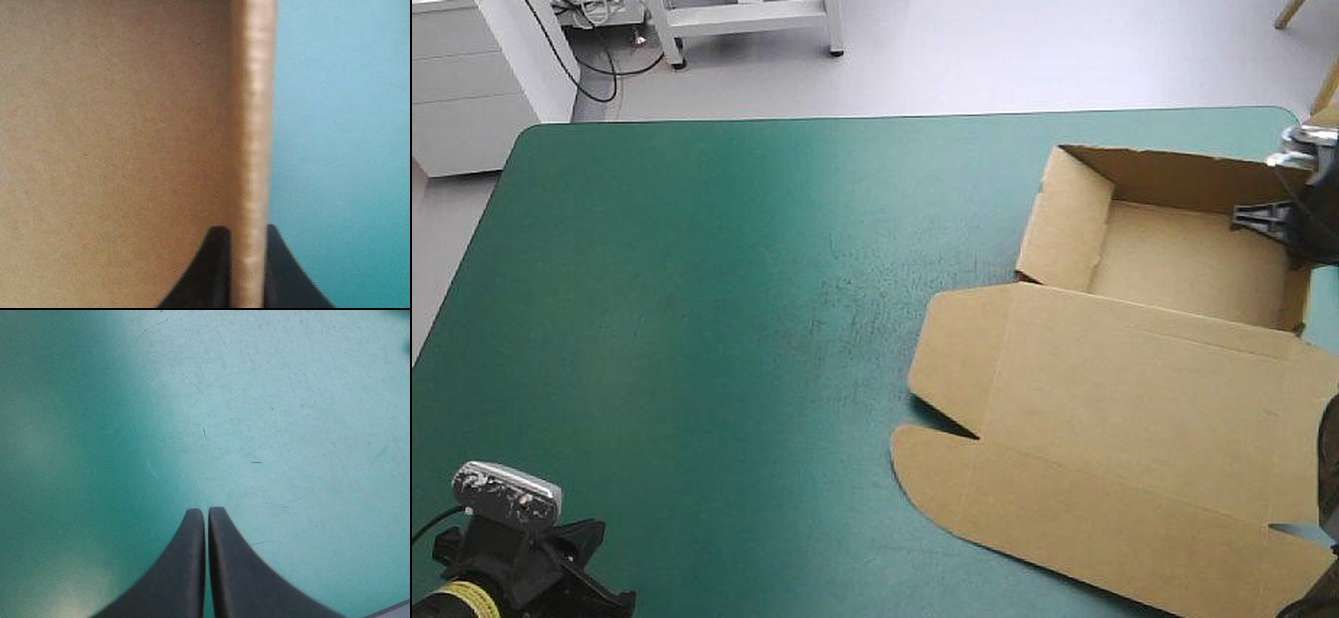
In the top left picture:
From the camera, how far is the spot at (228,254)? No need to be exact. 10 cm
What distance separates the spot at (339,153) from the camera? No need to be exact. 25 cm
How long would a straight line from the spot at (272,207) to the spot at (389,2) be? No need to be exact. 13 cm
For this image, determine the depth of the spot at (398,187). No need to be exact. 25 cm
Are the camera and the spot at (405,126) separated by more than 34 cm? No
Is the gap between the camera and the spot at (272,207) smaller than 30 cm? Yes
